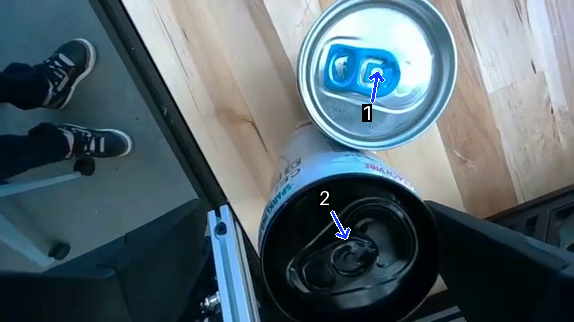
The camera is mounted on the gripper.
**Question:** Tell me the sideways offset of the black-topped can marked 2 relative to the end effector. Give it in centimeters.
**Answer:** 0.5 right

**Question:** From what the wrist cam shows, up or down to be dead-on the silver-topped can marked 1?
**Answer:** up

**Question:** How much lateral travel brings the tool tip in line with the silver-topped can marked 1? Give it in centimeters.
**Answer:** 1.8 right

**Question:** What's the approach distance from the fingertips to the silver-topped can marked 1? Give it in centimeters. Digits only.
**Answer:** 0.5

